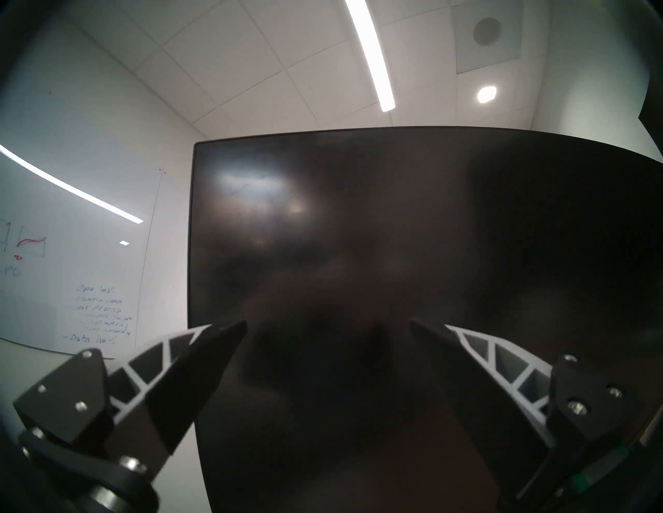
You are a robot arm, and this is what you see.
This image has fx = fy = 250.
- Distance from pixel (389, 88) to pixel (471, 21) in feet? Leave out the unit.
= 2.5
- Distance, pixel (179, 291) to pixel (225, 20) in feet? Leave out the unit.
= 5.6
- Measure the straight-line distance from pixel (281, 376) to pixel (451, 437). (Unit: feet) Leave out the unit.
= 0.4
- What depth does the camera see pixel (471, 21) at in feet? Leave out the unit.
= 4.5
- Check whether the distance from the camera to pixel (179, 291) is below 7 feet. True or false?
= True
- I'm trying to figure out if pixel (225, 20) or pixel (451, 437) is closer to the camera. Which?
= pixel (451, 437)
